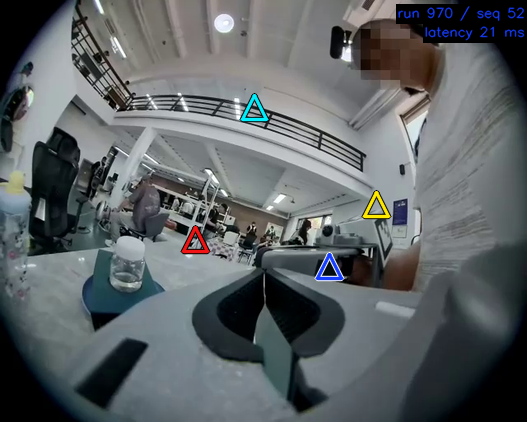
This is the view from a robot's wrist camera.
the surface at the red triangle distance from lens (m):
2.4
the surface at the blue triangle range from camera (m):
0.1
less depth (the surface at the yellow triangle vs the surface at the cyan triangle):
surface at the yellow triangle
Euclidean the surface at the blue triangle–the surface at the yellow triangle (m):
3.2
